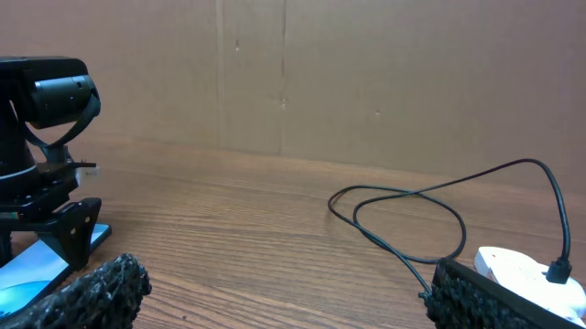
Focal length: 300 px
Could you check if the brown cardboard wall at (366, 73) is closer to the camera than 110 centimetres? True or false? True
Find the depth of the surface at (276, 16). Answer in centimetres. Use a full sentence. From the lens, the surface at (276, 16) is about 55.8 centimetres away.
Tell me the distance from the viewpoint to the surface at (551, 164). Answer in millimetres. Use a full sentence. From the lens, the surface at (551, 164) is about 531 millimetres away.
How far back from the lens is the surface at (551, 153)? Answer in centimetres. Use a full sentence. Relative to the camera, the surface at (551, 153) sits at a depth of 52.5 centimetres.
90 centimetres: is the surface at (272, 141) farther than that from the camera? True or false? False
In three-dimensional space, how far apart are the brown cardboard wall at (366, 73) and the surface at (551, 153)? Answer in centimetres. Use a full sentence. The straight-line distance between the brown cardboard wall at (366, 73) and the surface at (551, 153) is 35.8 centimetres.
